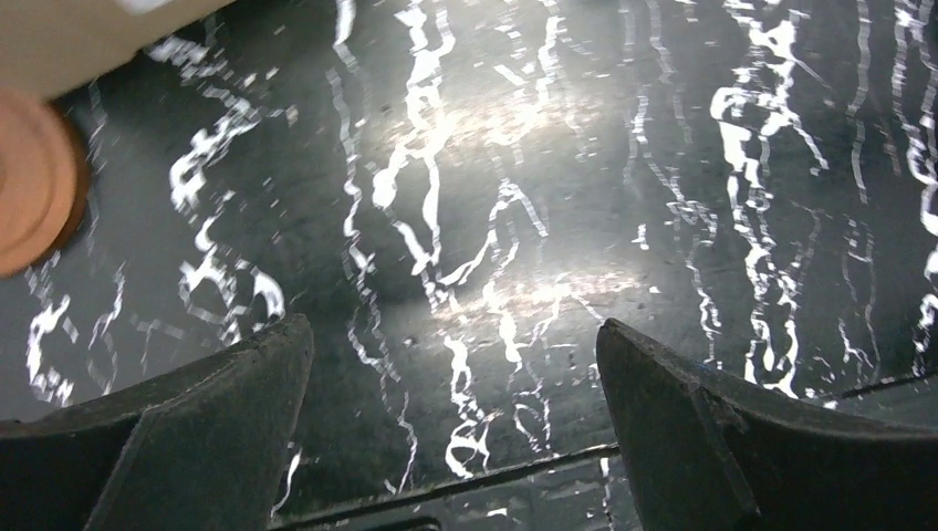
Operator: How far apart are the jaw tips and the stray wooden coaster at 43,166? Reply in plain English.
Robot: The fingertips are 9.2 in from the stray wooden coaster at 43,166.
